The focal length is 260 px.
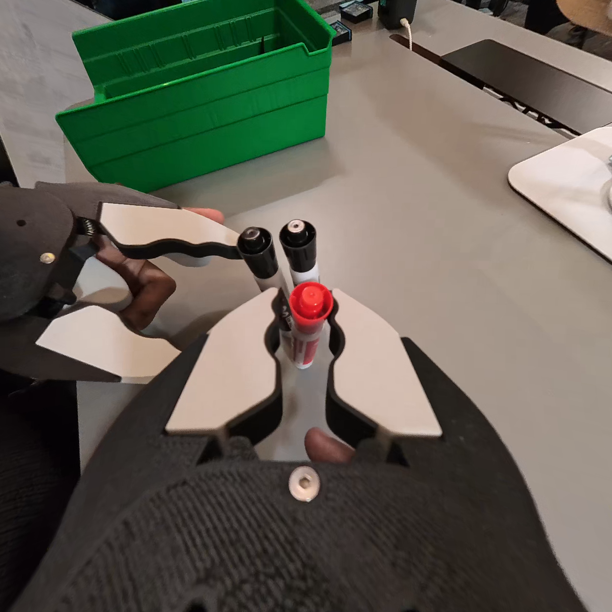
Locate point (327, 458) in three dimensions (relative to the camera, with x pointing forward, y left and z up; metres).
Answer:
(0.178, -0.015, -0.106)

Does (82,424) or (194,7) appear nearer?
(82,424)

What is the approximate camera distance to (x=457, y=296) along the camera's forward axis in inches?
8.95

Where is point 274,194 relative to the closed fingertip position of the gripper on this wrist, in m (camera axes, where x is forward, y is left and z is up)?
(0.163, 0.038, 0.127)

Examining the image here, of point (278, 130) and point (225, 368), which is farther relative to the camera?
point (278, 130)

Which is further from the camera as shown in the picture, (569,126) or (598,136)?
(569,126)

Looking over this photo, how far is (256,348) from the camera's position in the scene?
0.293ft

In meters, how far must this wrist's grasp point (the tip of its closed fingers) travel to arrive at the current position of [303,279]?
0.008

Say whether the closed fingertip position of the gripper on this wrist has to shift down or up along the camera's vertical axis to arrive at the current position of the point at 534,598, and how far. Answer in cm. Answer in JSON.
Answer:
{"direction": "down", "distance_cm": 5.1}

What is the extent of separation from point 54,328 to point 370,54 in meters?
0.591

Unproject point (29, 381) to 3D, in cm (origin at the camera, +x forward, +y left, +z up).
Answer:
(31.0, 33.3, -9.1)

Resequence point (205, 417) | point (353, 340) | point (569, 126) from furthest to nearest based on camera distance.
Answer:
point (569, 126), point (353, 340), point (205, 417)

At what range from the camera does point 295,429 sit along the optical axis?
19.2 cm

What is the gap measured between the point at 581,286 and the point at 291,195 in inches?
11.46

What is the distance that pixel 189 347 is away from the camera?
0.290 feet

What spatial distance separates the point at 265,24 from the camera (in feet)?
1.222

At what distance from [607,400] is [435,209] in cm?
20.7

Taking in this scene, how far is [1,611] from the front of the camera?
15.7cm

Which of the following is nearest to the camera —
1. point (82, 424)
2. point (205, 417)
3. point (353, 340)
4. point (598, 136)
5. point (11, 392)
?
point (205, 417)

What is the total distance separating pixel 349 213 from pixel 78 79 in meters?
0.606

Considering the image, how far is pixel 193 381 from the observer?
0.076 meters

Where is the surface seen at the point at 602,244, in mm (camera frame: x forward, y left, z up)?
(231, -267, 56)

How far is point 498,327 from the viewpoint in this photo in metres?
0.212

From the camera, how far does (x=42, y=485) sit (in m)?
0.197

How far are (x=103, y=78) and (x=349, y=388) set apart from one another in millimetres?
541

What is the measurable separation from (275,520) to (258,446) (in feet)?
0.528

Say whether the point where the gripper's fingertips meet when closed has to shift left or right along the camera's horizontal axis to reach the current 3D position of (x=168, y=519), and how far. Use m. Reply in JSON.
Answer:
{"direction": "left", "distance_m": 0.024}
